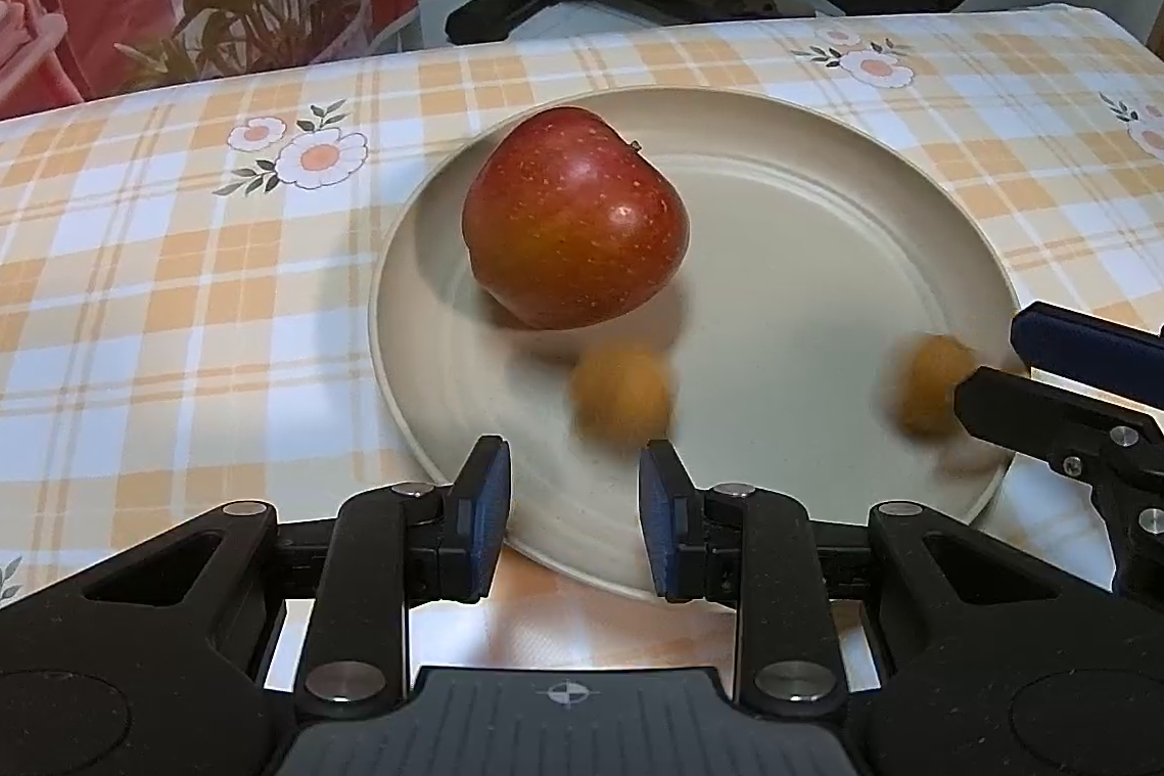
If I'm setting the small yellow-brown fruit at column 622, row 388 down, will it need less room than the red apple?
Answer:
yes
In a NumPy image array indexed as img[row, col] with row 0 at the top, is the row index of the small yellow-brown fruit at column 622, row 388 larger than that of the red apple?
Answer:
yes
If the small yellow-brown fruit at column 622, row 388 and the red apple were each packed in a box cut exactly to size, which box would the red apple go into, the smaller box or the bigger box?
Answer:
the bigger box
